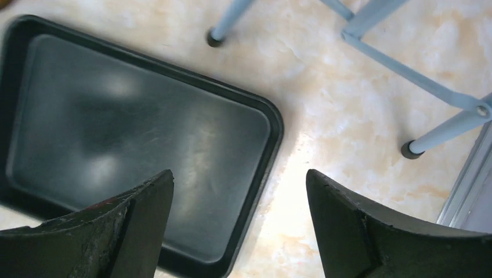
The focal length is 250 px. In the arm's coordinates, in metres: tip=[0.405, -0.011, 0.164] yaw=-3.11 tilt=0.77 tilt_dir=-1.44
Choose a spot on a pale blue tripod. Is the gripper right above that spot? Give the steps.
Pale blue tripod: pixel (476, 115)
Going straight down, the gripper lands at: (252, 144)
Offset right in the image ≈ 0.151 m
Offset up in the image ≈ 0.037 m
Image right, in the arm's axes = (cos(yaw), sin(yaw)) = (cos(-3.11), sin(-3.11)) = (-1.000, -0.032)
Image up, in the arm's axes = (-sin(yaw), cos(yaw)) = (0.032, -1.000)
Move = offset right · image right + offset up · image up = 0.151 · (-1.000, -0.032) + 0.037 · (0.032, -1.000) = (-0.150, -0.042) m
Goal = tip + move = (0.405, -0.011) + (-0.150, -0.042) = (0.255, -0.053) m
Length of the move = √((-0.150)² + (-0.042)²) = 0.156 m
Lined up (within 0.02 m)? 0.156 ≥ 0.02, so no
